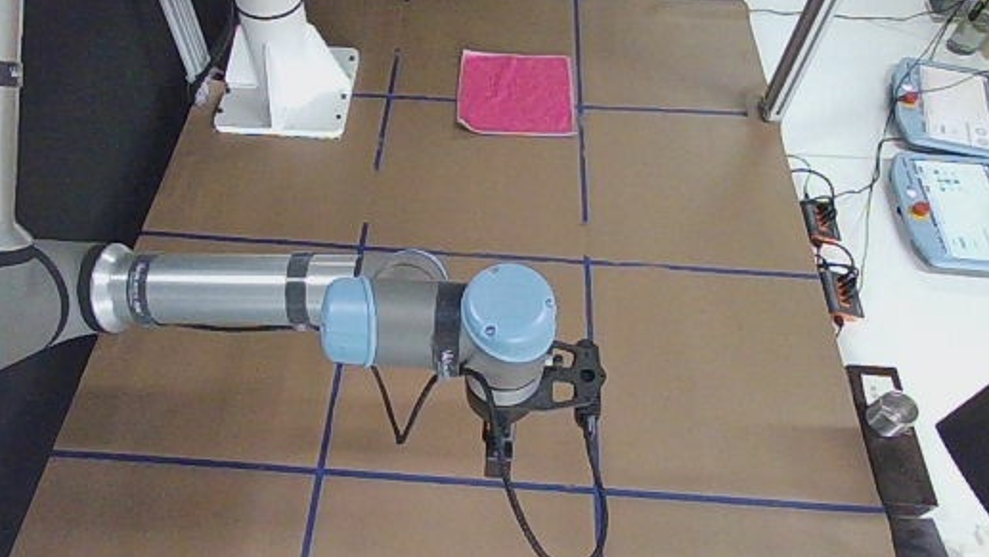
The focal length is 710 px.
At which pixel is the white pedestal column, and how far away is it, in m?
(280, 77), 1.362 m
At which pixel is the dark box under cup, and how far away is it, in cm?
(903, 475), 105.5 cm
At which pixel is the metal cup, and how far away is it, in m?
(894, 414), 1.079 m
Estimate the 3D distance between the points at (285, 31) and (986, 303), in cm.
138.7
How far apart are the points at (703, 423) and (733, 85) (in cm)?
79.8
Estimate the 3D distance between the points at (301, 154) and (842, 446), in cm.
105.8
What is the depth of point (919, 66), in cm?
166.0
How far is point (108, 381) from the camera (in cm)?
110.1
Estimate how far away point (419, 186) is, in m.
1.338
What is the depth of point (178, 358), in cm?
112.3
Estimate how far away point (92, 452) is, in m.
1.034
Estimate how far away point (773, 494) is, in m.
1.002
